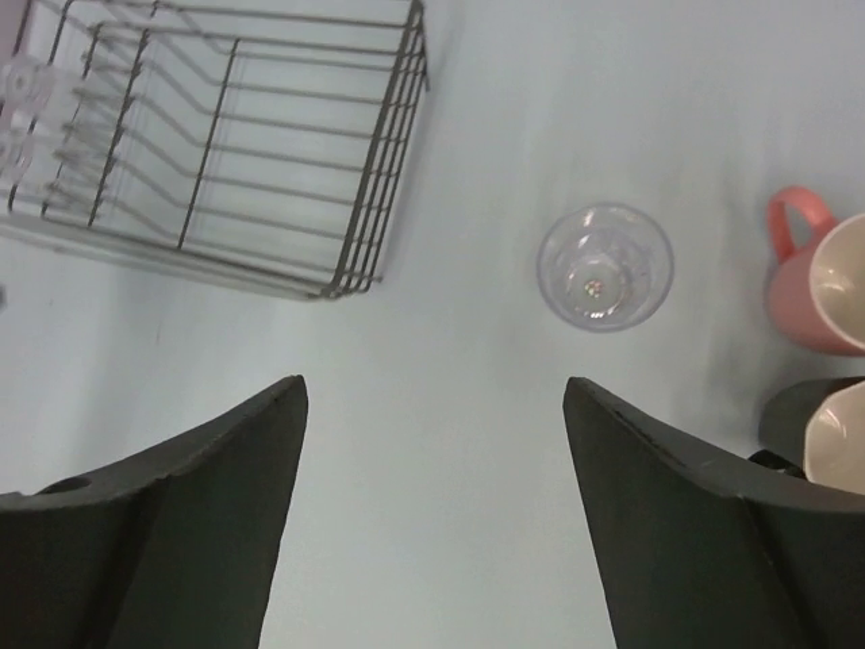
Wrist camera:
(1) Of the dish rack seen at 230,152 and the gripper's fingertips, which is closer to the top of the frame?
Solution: the dish rack seen at 230,152
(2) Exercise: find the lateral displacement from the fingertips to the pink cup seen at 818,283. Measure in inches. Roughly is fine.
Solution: right: 9 in
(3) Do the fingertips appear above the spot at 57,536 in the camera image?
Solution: yes
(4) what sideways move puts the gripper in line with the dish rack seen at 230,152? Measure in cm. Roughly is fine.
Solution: left: 20 cm
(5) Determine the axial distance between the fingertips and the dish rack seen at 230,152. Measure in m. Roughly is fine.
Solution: 0.37 m
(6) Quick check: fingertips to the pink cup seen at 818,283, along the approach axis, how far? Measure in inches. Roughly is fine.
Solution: 5 in
